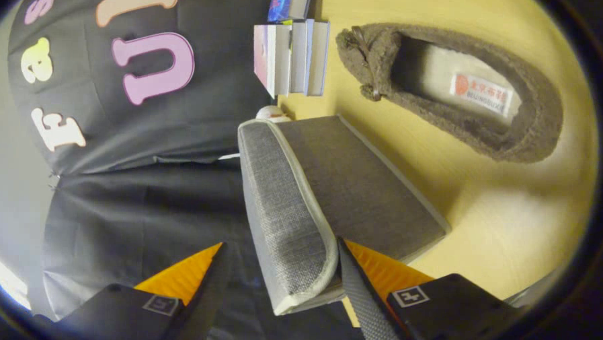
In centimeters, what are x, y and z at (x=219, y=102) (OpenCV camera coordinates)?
(-32.7, -31.3, 80.5)

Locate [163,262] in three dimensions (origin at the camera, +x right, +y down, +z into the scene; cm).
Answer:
(-44.3, 35.9, 55.9)

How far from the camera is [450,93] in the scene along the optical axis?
0.164m

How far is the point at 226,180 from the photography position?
0.879 m

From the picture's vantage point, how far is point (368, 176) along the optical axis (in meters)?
0.245

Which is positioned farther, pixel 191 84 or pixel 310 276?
pixel 191 84

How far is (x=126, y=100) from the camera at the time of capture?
24.68 inches

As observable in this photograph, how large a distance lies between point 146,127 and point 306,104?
28.51 inches

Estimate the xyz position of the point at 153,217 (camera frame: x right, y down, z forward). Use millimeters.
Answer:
(-544, 212, 671)

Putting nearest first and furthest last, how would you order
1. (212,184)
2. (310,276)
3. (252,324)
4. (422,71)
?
1. (310,276)
2. (422,71)
3. (252,324)
4. (212,184)

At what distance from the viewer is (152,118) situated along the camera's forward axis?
29.25 inches

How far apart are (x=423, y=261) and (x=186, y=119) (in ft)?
3.090

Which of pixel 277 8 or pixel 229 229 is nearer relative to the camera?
pixel 277 8

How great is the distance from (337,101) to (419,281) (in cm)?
34.9

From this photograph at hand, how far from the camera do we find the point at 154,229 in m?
0.637

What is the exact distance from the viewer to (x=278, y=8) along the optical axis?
33.3 centimetres

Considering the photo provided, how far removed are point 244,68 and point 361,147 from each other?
66.3 cm

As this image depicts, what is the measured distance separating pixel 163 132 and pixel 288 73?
0.723 m

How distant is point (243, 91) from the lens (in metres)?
0.805

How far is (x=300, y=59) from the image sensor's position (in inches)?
14.11

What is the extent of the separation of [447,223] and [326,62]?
1.158 ft

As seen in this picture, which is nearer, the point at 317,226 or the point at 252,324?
the point at 317,226

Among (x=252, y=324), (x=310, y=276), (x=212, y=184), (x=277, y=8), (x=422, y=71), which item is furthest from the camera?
(x=212, y=184)
